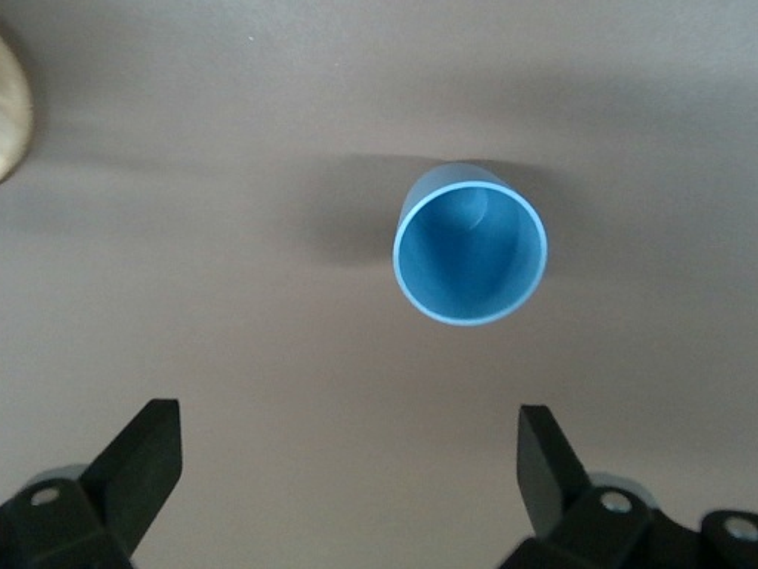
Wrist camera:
Image vertical correction to aim the fingers at the blue cup ... up
forward gap from the jaw tips along the tool axis to the blue cup (meters) ... 0.20
side offset from the gripper to the blue cup (meters; use signs: + is right) ... 0.06
